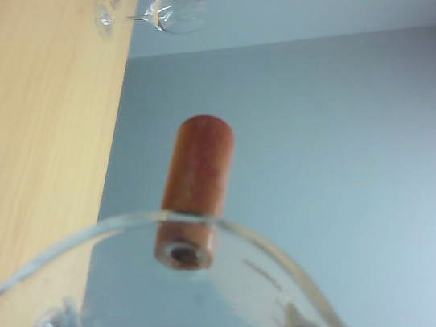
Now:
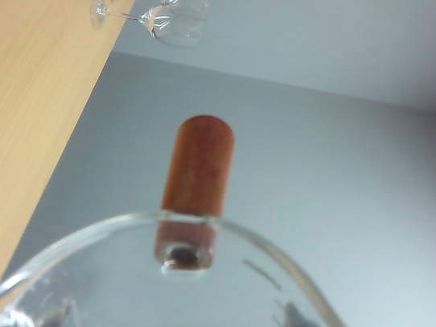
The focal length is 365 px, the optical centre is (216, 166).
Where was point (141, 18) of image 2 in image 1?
[145, 16]
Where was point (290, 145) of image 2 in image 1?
[332, 100]
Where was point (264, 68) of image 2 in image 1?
[285, 30]
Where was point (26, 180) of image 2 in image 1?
[81, 198]
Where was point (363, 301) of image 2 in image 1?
out of view
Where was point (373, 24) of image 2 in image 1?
out of view
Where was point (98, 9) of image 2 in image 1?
[103, 20]
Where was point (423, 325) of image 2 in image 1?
out of view
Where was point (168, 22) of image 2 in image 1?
[171, 12]
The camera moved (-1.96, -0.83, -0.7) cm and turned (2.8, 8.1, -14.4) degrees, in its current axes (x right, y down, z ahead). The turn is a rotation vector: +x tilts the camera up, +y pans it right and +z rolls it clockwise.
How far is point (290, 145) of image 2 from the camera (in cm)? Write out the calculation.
Same point in image 1: (332, 100)
Lens distortion: small
Corrected for the turn = (332, 100) rotated by (-2.8, -8.1, 14.4) degrees = (287, 143)
Parallax in x = 287 - 290 = -3 px, too small to triangulate
Depth by eye: about 215.9 cm
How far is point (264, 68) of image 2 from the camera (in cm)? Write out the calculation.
Same point in image 1: (285, 30)
Lens distortion: small
Corrected for the turn = (285, 30) rotated by (-2.8, -8.1, 14.4) degrees = (261, 67)
Parallax in x = 261 - 264 = -3 px, too small to triangulate
Depth by eye: about 238.4 cm
